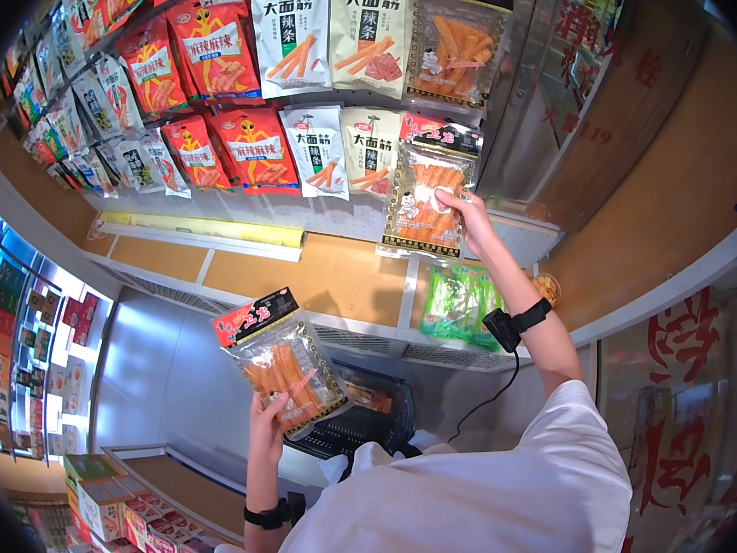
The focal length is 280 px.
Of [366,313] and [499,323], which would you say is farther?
[366,313]

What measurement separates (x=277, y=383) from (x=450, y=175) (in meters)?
0.42

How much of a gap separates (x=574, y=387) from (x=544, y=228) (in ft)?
2.04

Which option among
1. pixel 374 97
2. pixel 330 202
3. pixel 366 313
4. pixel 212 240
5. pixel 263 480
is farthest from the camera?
pixel 212 240

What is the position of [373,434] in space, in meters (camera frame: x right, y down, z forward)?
(0.020, 0.742, 1.192)

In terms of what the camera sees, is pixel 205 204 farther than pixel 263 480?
Yes

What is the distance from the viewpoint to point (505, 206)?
1062 mm

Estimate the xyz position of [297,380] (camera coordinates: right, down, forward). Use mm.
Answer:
(-109, 157, 402)

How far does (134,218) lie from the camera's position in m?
1.11

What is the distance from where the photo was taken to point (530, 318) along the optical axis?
1.129 ft

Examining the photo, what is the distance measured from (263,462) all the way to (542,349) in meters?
0.44

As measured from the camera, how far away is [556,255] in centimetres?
85.7

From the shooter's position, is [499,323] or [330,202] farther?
[330,202]

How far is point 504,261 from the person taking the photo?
1.219 ft

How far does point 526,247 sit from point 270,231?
910mm

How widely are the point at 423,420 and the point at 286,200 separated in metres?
1.22

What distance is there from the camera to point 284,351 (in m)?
0.40

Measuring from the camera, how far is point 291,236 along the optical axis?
102.1cm

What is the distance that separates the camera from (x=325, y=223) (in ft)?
3.12

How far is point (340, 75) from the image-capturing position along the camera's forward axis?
38.1cm

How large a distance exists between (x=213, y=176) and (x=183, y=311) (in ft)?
4.43

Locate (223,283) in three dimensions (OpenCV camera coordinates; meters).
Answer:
(-0.571, 0.026, 1.011)

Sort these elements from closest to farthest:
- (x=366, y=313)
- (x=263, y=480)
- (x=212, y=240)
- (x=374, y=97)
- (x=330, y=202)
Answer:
(x=263, y=480) → (x=374, y=97) → (x=330, y=202) → (x=366, y=313) → (x=212, y=240)
